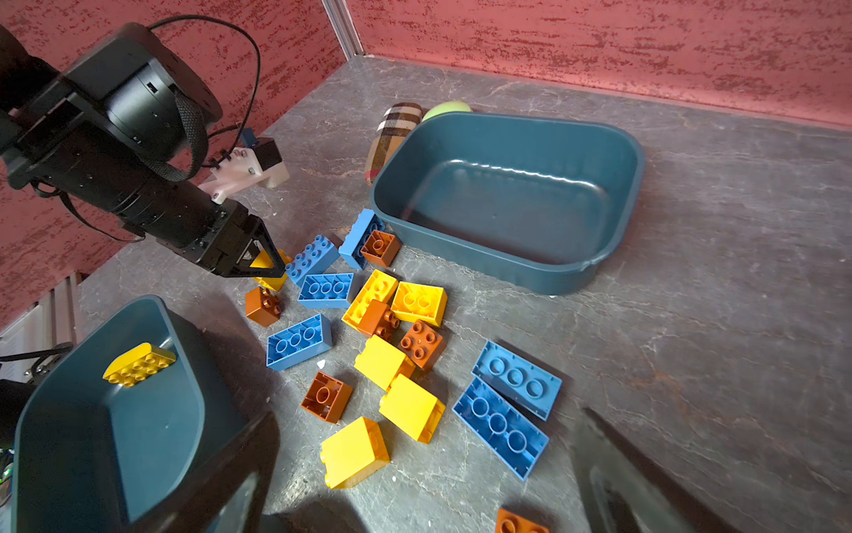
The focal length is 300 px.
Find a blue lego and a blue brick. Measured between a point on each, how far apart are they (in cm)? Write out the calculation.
Blue lego: pixel (510, 374), depth: about 24.7 cm
Blue brick: pixel (495, 420), depth: about 22.7 cm
Offset across the image: about 3.1 cm
Depth offset = 24.7 - 22.7 = 2.0 cm
Straight-line distance = sqrt(offset across the image^2 + depth offset^2) = sqrt(3.1^2 + 2.0^2) = 3.7 cm
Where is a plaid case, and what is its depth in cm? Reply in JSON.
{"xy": [404, 115], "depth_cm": 44.6}
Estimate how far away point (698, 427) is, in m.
0.203
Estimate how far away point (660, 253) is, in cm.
27.1
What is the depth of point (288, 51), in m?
0.663
